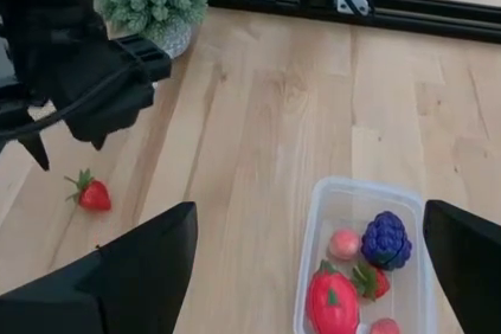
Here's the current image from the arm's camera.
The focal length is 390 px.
1. If the small strawberry at column 371, row 281 is the target, is a rightward correction in the camera view the wrong move?
No
2. Would the centre of the photo get closer to the large red fruit at column 334, row 309 if the large red fruit at column 334, row 309 were nudged slightly leftward?
Yes
3. Suppose you trimmed away the right half of the picture. Would most of the large red fruit at column 334, row 309 remain?
No
